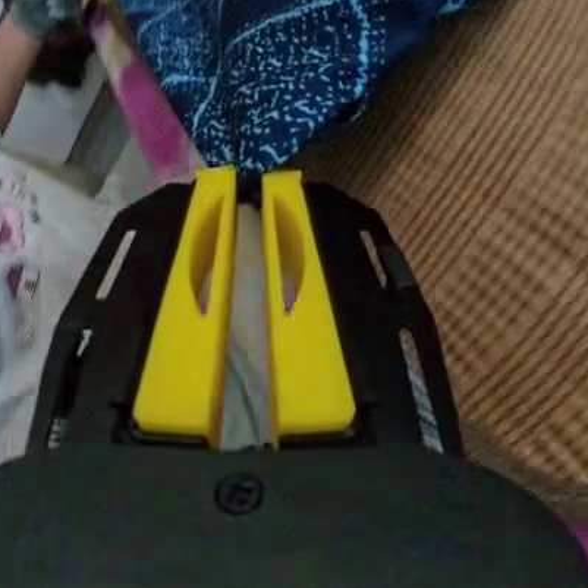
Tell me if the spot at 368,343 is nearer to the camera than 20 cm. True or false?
true

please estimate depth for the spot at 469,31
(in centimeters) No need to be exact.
18 cm or so.

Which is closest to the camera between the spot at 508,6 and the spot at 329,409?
The spot at 329,409, it seems.

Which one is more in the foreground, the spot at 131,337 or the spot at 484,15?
Closer: the spot at 131,337

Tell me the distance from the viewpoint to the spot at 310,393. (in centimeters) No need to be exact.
7 cm or so.

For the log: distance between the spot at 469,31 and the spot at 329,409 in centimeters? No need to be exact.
Around 21 cm, point to point.

